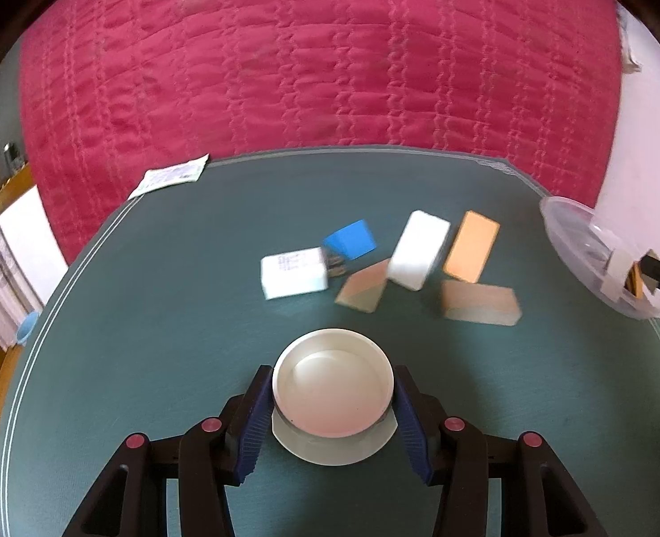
Input: If I'm looking through this camera, how far away is the surface at (294, 423)?
[a] 2.1 centimetres
[b] 18.9 centimetres
[c] 9.0 centimetres
[d] 4.3 centimetres
Output: c
Input: What's the z-distance of the surface at (337, 321) from the camera?
[a] 17.8 centimetres
[b] 33.7 centimetres
Output: a
Input: Estimate the true distance between the surface at (332, 182) and the surface at (365, 315).
[a] 51.6 centimetres
[b] 77.3 centimetres
[c] 23.0 centimetres
[d] 34.4 centimetres
Output: c
Input: Is the gap between the camera and the surface at (332, 182) smaller than 45 centimetres?
[a] No
[b] Yes
Output: b
Input: What's the camera's distance to the surface at (203, 340)?
[a] 33.4 centimetres
[b] 16.7 centimetres
Output: b
